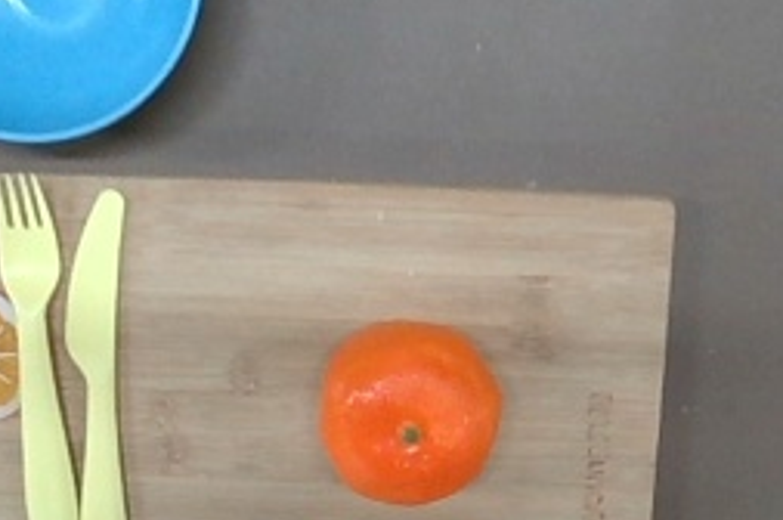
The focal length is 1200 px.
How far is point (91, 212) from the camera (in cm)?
50.4
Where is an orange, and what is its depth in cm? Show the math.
Position in the image: (413, 413)
Opposite edges: (320, 398), (500, 428)
Size in pixels = sqrt((500 - 320)^2 + (428 - 398)^2) = 182 px
True size ≈ 7.1 cm
Distance = focal length * true size / size in pixels = 1200 * 7.1 / 182 = 46.8 cm
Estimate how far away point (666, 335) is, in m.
0.53
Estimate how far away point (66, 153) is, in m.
0.51
